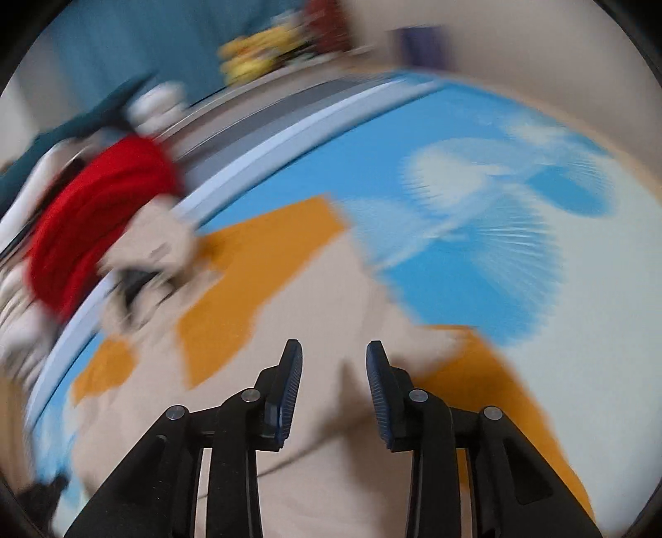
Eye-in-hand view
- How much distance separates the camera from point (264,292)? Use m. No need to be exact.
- 0.27 metres.
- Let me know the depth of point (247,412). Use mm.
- 71 millimetres.
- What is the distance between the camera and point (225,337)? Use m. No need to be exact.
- 0.24 metres.
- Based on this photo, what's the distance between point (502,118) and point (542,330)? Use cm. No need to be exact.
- 48 centimetres.
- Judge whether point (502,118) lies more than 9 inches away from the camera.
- Yes.
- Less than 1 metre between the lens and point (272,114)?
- Yes.
